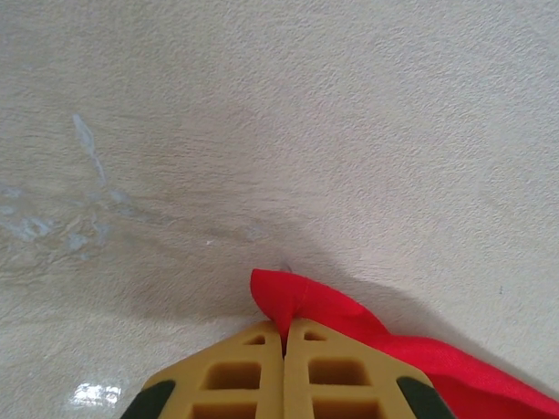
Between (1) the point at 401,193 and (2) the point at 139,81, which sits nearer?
(2) the point at 139,81

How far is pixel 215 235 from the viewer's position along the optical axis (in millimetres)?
99

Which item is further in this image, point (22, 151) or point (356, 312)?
point (356, 312)

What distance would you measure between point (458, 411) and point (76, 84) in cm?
15.8

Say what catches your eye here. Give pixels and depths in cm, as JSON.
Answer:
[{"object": "red t-shirt", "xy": [347, 323], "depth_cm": 10.8}, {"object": "pale table", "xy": [284, 118], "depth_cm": 9.7}]

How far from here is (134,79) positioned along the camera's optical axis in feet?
0.288

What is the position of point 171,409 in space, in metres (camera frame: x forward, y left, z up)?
(0.056, 0.017, -0.032)

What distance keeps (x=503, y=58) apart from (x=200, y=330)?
12.3 centimetres

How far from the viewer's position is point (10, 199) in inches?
3.42

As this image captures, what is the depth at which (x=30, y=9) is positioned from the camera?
81mm

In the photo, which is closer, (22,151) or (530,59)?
(22,151)

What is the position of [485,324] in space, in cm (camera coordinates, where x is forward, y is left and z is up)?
(12.4, -7.3, -4.0)

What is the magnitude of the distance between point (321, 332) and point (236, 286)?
0.031m

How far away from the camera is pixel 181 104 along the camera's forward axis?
91 mm

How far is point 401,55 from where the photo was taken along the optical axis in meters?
0.101

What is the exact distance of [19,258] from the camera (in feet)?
0.294

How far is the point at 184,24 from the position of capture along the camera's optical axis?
0.088m

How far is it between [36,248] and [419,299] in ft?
0.371
